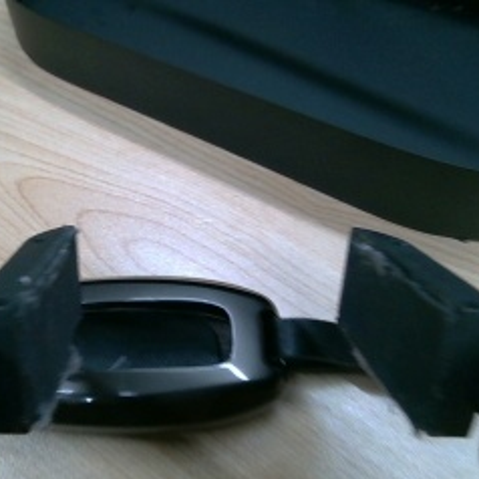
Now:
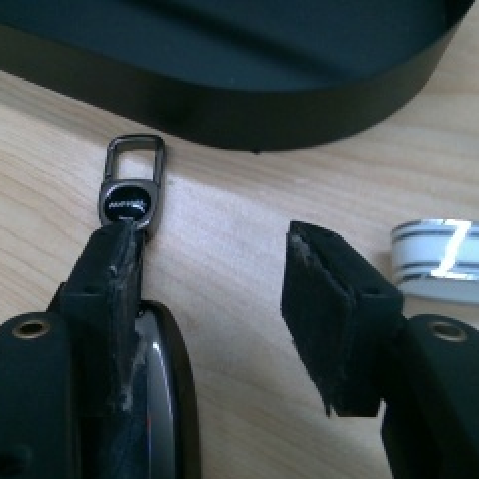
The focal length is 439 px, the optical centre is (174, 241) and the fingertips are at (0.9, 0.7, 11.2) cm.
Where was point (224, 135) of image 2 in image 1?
[424, 217]
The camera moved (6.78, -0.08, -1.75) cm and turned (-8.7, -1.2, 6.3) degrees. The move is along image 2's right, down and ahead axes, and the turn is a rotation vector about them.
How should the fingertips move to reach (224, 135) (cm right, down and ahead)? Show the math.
Same point in image 1: (424, 217)
Lens distortion: small
With the camera's turn undone = (424, 217) rotated by (8.7, 1.2, -6.3) degrees = (435, 119)
Parallax in x = 435 - 224 = 211 px
Pixels from centre = 435 - 174 = 261 px
Depth = (focal length * move right - pixels from centre * move ahead) / parallax = (439 * 6.78 - 261 * (-1.75)) / 211 = (2976.42 - (-456.75)) / 211 = 3433.17 / 211 = 16.3 cm
Right of the camera = (x - centre x) * depth / focal length = (224 - 174) * 16.3 / 439 = 1.9 cm
Down from the camera = (y - centre y) * depth / focal length = (135 - 241) * 16.3 / 439 = -3.9 cm
Offset = (right, down, depth) - fingertips = (1.9, -3.9, 16.3) - (0.9, 0.7, 11.2) = (1.0, -4.6, 5.1) cm
If I closed now, would that point be between the fingertips? no
